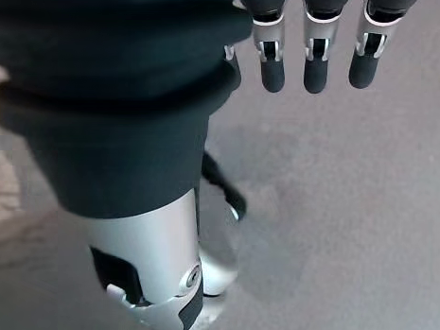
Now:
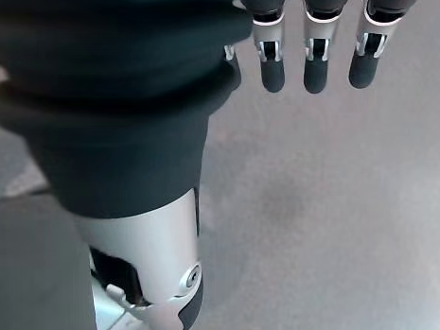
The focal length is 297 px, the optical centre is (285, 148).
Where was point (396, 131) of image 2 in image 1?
out of view
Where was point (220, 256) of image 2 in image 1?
[278, 264]
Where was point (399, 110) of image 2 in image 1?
out of view
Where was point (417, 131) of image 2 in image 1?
out of view
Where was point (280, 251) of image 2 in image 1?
[337, 265]
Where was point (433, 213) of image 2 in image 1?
out of view
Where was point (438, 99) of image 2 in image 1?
out of view
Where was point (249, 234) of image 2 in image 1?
[306, 244]
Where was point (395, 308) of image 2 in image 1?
out of view
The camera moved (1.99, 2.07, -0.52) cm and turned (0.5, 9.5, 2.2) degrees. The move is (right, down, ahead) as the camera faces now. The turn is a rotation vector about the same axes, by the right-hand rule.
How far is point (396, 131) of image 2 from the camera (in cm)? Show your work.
In image 1: out of view, so can't triangulate
Depth by eye ≈ 59.0 cm
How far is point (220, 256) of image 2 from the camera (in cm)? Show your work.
In image 1: (278, 264)
Lens distortion: small
Corrected for the turn = (278, 264) rotated by (-0.5, -9.5, -2.2) degrees = (233, 270)
Shift in y = 270 − 256 = 14 px
Pixels from centre = 270 − 148 = 122 px
Depth = (focal length × move down − pixels from centre × move ahead) / shift = (297 × 2.07 − 122 × (-0.52)) / 14 = (614.79 − (-63.44)) / 14 = 678.23 / 14 = 48.4 cm
